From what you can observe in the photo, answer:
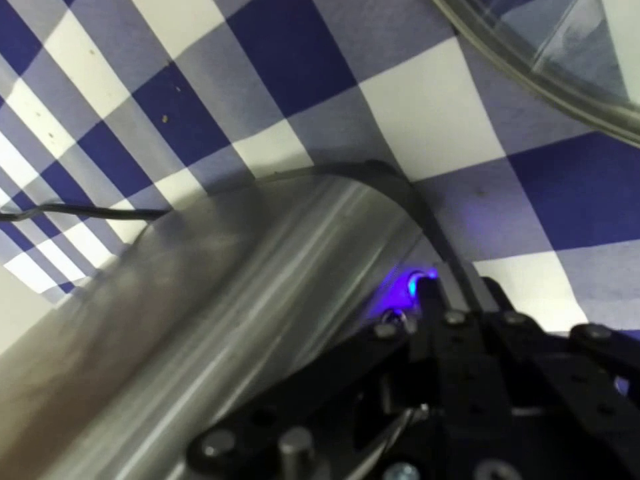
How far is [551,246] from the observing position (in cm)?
18.2

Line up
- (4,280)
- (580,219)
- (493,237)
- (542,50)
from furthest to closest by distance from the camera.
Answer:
(4,280), (493,237), (580,219), (542,50)

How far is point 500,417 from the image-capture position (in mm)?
84

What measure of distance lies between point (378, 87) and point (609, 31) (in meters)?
0.078

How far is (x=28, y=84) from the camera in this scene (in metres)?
0.305

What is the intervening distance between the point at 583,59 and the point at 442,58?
0.044 metres

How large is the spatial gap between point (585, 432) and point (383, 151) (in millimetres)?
136

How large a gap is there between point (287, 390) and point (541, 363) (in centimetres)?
5.4

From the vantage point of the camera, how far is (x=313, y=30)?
0.591 ft

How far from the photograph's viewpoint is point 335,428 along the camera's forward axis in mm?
98

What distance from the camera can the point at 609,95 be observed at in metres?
0.137

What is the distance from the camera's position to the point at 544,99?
0.478ft

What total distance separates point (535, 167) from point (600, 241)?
37 mm

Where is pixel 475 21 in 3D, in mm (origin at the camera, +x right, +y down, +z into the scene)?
(47, -66, 144)

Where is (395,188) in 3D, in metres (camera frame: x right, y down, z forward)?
(0.030, -0.020, 0.191)

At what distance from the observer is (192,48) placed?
0.217 meters

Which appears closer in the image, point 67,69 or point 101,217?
point 67,69

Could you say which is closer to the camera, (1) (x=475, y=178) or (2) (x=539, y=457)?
(2) (x=539, y=457)

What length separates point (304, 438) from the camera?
8.7 cm

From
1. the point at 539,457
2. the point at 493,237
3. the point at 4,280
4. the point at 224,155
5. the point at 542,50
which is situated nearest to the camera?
the point at 539,457

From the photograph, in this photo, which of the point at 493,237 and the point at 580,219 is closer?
the point at 580,219

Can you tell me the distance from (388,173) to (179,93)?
11.1 cm

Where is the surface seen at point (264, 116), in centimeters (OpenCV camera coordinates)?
(-2.4, -5.5, 21.9)
